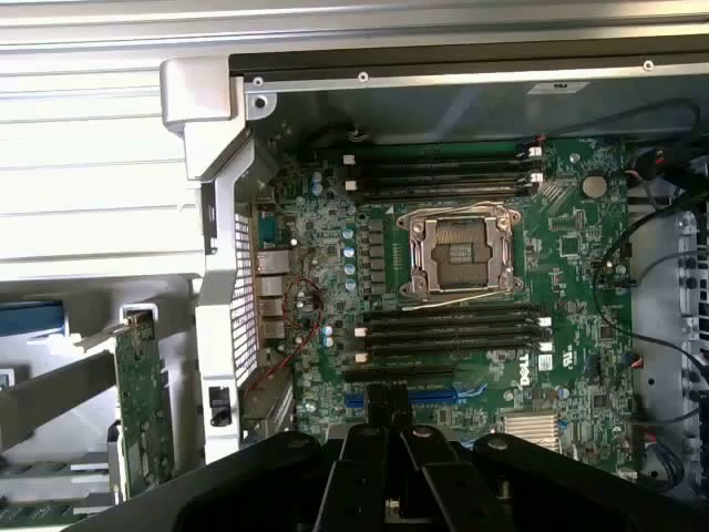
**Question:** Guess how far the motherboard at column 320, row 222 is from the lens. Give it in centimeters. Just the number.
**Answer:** 35.6

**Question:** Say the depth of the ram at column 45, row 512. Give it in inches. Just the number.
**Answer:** 14.3

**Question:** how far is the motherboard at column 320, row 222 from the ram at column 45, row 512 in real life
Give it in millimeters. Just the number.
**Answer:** 336

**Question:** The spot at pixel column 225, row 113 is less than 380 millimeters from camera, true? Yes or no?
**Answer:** yes

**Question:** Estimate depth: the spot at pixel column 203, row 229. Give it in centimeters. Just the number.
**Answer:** 22.3

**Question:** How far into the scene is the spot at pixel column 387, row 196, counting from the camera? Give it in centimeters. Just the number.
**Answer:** 35.3

